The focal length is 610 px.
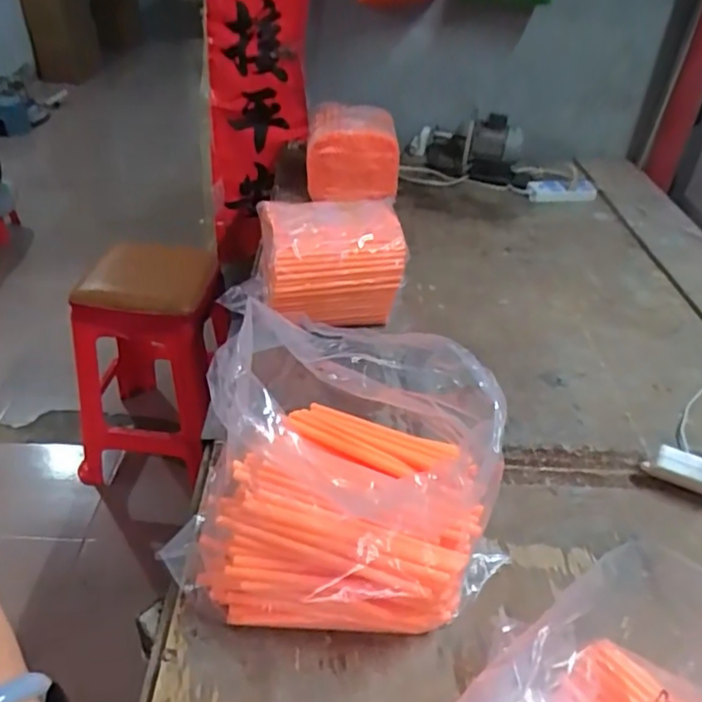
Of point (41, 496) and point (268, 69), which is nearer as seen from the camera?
point (268, 69)

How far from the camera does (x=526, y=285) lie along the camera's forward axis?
1.18 metres

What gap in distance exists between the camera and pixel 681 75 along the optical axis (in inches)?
56.62

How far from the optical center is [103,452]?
5.470 ft

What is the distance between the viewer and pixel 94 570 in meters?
1.51

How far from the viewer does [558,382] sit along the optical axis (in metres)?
0.94

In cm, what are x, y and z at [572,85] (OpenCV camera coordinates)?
(52.4, -62.8, 143.5)

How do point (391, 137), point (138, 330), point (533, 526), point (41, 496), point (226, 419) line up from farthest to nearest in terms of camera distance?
point (41, 496)
point (138, 330)
point (391, 137)
point (533, 526)
point (226, 419)

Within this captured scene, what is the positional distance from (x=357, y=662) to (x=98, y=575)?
1.13 metres

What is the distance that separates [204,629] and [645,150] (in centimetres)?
155.0

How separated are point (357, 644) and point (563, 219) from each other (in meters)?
1.09

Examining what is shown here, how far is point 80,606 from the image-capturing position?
1.43 metres

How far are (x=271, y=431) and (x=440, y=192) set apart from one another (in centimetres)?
108.6

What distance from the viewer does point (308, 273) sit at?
2.990 feet

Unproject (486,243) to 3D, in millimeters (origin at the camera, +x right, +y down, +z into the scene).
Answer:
(288, -228, 1287)

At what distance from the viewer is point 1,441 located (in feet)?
5.83

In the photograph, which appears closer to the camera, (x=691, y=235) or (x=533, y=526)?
(x=533, y=526)

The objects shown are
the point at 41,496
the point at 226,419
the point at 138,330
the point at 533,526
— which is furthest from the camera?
the point at 41,496

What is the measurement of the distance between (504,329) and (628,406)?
0.24 meters

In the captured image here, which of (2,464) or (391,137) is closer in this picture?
(391,137)

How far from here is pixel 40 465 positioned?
172.3 cm

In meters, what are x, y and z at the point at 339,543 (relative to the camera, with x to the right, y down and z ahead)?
(-0.010, 0.172, 0.542)

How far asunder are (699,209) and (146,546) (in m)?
1.67
